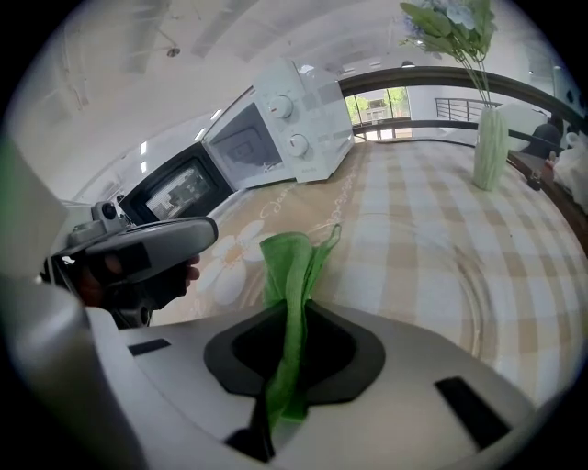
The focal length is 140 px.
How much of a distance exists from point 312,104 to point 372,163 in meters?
0.193

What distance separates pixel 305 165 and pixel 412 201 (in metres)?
0.208

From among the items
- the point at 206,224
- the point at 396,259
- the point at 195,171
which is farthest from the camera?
the point at 195,171

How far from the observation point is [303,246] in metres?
0.120

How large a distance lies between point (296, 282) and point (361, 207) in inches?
6.20

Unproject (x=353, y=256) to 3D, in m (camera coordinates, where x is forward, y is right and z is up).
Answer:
(0.145, 0.062, -0.026)

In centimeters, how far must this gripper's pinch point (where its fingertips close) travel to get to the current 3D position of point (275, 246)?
4.7

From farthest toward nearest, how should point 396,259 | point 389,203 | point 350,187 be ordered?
point 350,187 > point 389,203 > point 396,259

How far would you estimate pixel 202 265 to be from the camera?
256 millimetres

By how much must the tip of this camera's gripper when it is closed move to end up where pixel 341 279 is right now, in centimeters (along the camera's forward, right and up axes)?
(2.5, 5.1, 0.7)

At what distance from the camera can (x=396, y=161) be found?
0.263 meters

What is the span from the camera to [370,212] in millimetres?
181

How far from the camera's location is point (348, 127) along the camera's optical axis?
35.6 cm

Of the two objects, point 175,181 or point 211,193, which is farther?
point 211,193

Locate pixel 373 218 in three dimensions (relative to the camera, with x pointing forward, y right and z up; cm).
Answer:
(17.2, 10.3, 2.0)

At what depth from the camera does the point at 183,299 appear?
20.1 centimetres

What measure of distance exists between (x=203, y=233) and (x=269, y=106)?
0.801ft

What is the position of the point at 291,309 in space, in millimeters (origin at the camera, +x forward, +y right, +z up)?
(95, -4, -57)

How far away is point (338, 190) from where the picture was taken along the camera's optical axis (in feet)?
0.840

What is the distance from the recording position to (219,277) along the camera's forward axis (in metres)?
0.207

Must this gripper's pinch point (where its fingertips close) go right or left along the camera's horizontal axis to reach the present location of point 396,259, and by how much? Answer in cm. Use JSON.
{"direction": "right", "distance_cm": 10.7}

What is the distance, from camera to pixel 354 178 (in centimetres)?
27.0

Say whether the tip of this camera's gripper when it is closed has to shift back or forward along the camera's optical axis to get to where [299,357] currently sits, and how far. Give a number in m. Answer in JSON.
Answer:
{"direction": "back", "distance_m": 0.019}

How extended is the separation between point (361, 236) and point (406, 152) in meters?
0.324

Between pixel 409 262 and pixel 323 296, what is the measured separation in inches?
3.59

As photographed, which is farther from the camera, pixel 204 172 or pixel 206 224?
pixel 204 172
